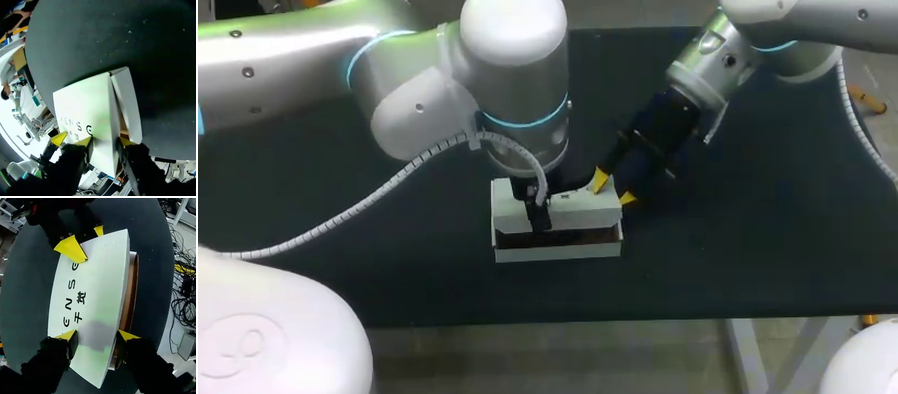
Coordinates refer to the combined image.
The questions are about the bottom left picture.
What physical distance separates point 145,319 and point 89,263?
137 millimetres

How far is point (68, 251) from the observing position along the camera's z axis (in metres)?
0.097

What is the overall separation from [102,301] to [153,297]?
0.385 ft

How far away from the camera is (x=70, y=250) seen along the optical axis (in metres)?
0.097

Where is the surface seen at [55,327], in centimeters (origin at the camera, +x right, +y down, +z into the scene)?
(-7.2, 5.3, 14.8)

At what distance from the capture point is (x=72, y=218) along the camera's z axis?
0.221 meters

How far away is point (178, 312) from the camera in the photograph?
65.5 cm

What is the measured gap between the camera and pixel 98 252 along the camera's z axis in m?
0.106

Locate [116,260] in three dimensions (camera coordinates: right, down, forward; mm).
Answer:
(19, -35, 91)

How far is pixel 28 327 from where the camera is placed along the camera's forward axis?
0.233 m

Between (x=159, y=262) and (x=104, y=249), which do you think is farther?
(x=159, y=262)

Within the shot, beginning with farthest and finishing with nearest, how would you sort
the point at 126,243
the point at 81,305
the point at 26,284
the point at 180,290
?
the point at 180,290, the point at 26,284, the point at 81,305, the point at 126,243

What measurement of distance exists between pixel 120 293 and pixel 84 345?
0.246ft

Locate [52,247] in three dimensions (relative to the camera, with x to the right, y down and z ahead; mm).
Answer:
(-51, -55, 91)

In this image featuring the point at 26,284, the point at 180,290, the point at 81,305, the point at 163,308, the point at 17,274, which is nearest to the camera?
the point at 81,305

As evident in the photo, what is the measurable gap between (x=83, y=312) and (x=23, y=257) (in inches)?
13.97

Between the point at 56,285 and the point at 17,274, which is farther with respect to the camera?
the point at 17,274

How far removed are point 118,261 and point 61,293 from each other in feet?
0.322

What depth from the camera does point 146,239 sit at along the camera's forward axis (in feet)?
0.548

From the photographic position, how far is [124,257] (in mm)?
87

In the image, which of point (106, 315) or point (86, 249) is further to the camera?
point (86, 249)

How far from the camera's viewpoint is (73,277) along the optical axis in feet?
0.421

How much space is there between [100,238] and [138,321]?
15.1 centimetres
